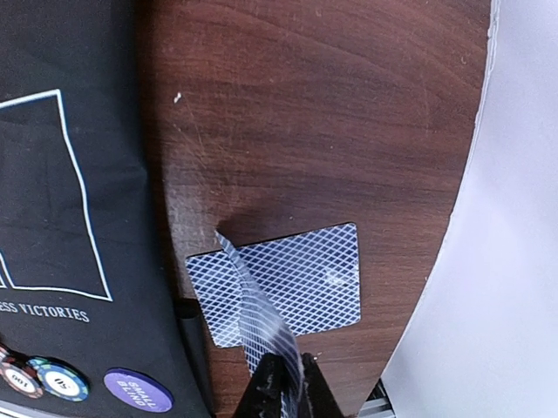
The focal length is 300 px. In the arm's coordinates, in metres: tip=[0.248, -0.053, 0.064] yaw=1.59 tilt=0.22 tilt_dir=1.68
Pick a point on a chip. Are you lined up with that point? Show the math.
Chip: pixel (63, 382)
Spot straight below the gripper: (262, 276)
Gap right in the picture: about -0.147 m
Gap up in the picture: about -0.075 m
Picture right, in the arm's axes = (cos(yaw), sin(yaw)) = (cos(1.59), sin(1.59)) = (-0.019, 1.000)
Picture up, in the arm's axes = (-sin(yaw), cos(yaw)) = (-1.000, -0.019)
Move = gap right * picture right + gap up * picture up = -0.147 * (-0.019, 1.000) + (-0.075) * (-1.000, -0.019) = (0.078, -0.146) m
Goal = tip + move = (0.248, -0.053) + (0.078, -0.146) = (0.326, -0.199) m
Length of the move = sqrt(0.078^2 + (-0.146)^2) = 0.166 m
Lined up (within 0.02 m)? 0.166 >= 0.02, so no
